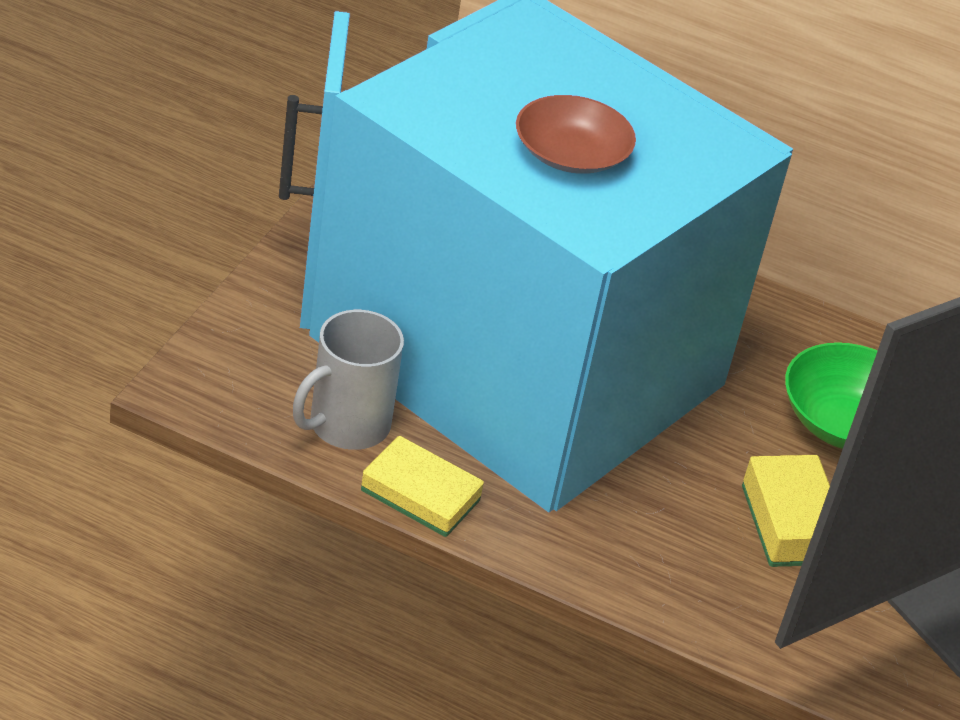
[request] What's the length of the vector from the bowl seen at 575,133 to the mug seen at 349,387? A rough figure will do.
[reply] 1 foot
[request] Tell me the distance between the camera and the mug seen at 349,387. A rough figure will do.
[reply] 6 feet
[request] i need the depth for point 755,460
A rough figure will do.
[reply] 7 feet
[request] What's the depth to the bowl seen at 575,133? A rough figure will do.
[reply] 6 feet
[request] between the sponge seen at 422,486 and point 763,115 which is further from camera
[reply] point 763,115
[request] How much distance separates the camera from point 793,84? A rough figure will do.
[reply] 8 feet
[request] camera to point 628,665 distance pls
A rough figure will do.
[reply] 9 feet
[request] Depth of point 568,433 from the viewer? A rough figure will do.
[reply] 6 feet
